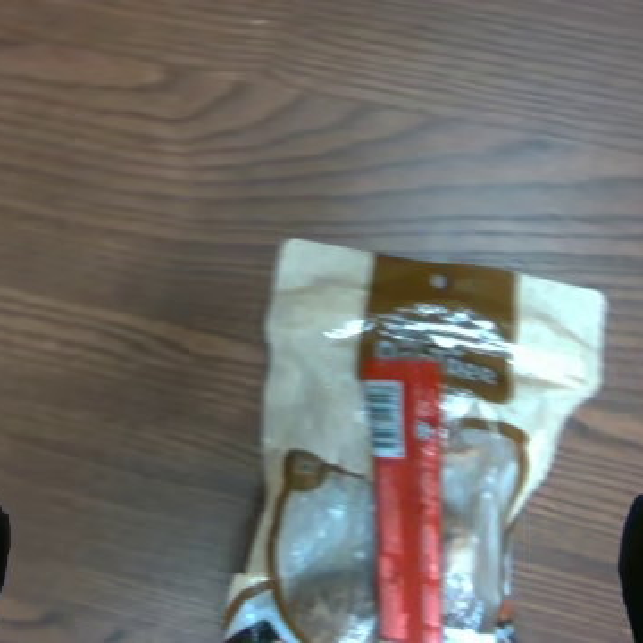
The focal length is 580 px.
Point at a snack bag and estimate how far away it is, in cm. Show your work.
Location: (436, 358)
Opposite edges: (262, 441), (542, 479)
Apparent size = √((542 − 262)² + (479 − 441)²) = 283 px
Real size ≈ 13.5 cm
Distance = focal length × real size ÷ apparent size = 580 × 13.5 ÷ 283 = 27.7 cm
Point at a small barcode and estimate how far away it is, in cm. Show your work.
Location: (381, 390)
Opposite edges: (383, 380), (386, 455)
Apparent size = √((386 − 383)² + (455 − 380)²) = 75 px
Real size ≈ 3.2 cm
Distance = focal length × real size ÷ apparent size = 580 × 3.2 ÷ 75 = 24.7 cm
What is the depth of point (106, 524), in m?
0.298
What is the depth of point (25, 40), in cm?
28.4
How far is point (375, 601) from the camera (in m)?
0.264
